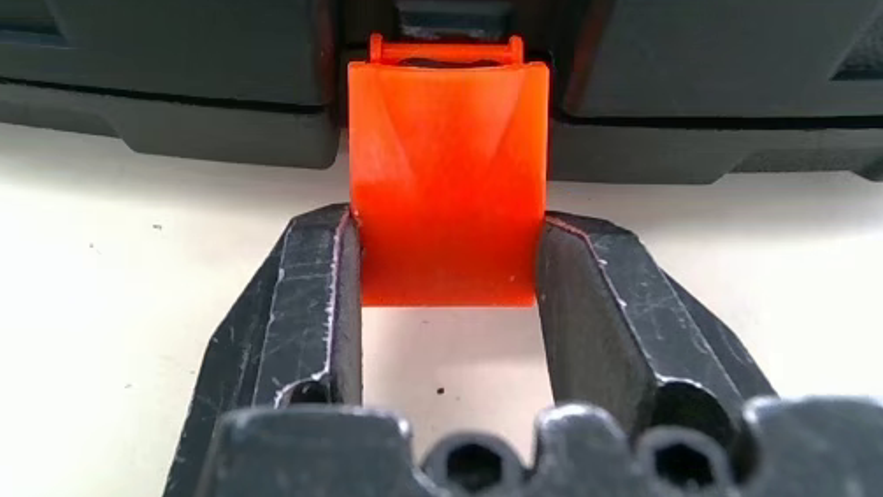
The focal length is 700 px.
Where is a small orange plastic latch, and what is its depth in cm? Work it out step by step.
Location: (448, 176)
Endpoints: (448, 67), (448, 306)
Apparent size = 306 - 67 = 239 px
Real size ~ 3.5 cm
Distance = focal length * real size / apparent size = 700 * 3.5 / 239 = 10.3 cm
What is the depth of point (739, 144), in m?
0.118
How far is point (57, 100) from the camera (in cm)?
11.8
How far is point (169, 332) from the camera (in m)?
0.121
